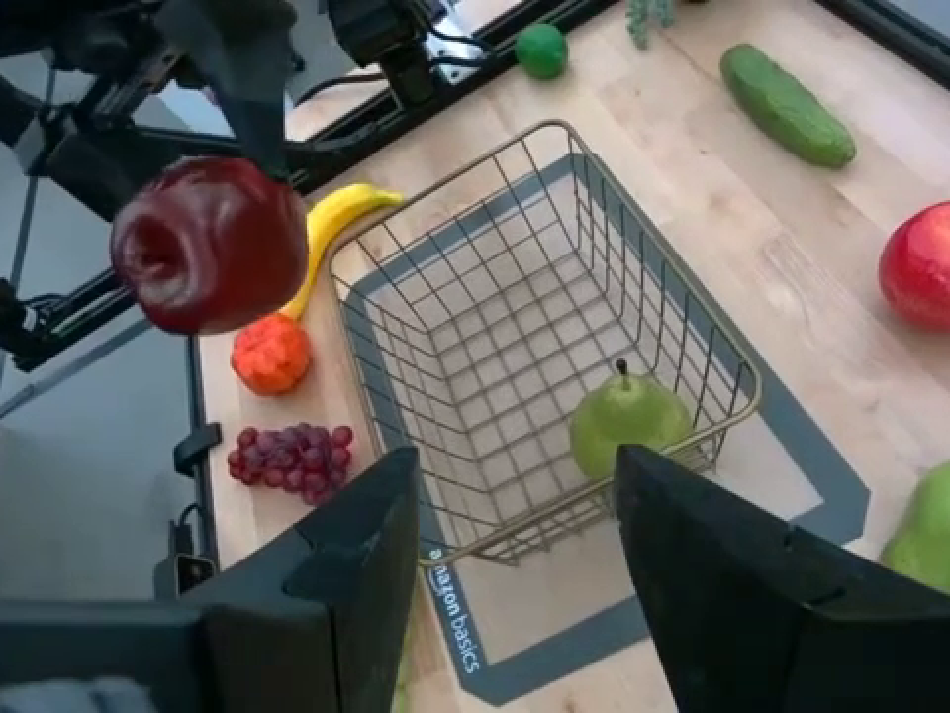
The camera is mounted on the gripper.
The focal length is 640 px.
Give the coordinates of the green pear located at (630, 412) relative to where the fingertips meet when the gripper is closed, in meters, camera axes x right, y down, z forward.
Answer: (0.098, 0.014, 0.284)
